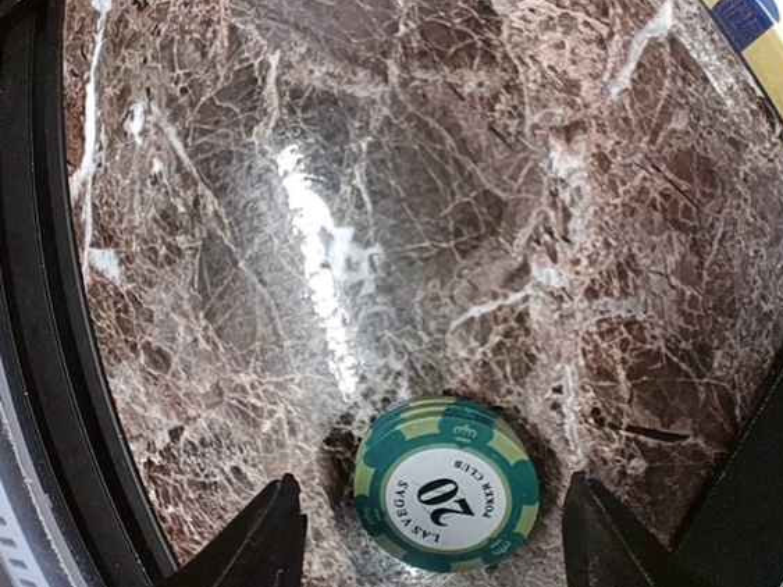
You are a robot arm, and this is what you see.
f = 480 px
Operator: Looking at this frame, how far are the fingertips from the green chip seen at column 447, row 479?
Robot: 0.8 cm
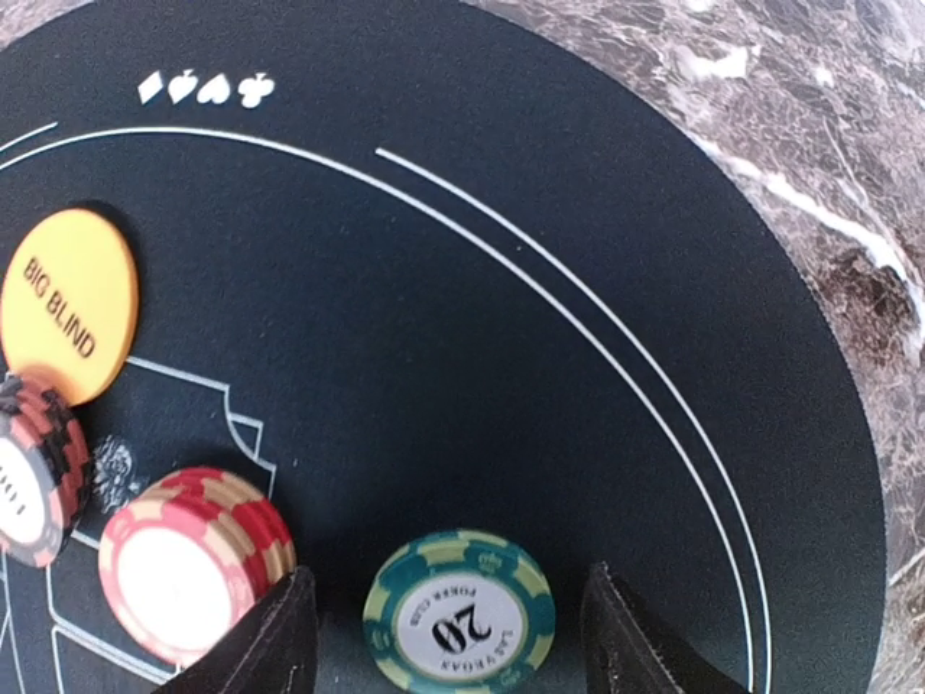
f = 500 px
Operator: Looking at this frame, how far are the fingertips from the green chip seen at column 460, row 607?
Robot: 0.4 cm
